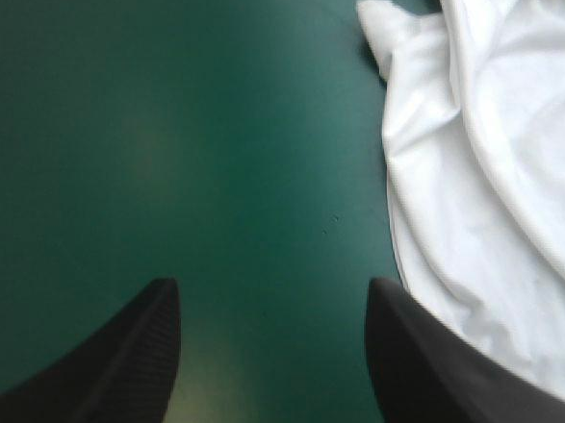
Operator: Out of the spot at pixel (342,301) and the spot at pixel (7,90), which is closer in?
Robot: The spot at pixel (342,301)
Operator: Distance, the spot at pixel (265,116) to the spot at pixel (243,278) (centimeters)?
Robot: 12.8 cm
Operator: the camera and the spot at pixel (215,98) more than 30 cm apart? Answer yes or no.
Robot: Yes
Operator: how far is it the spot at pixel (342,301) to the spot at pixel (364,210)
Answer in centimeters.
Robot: 6.5 cm
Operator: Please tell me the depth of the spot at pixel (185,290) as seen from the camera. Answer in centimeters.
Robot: 34.5 cm
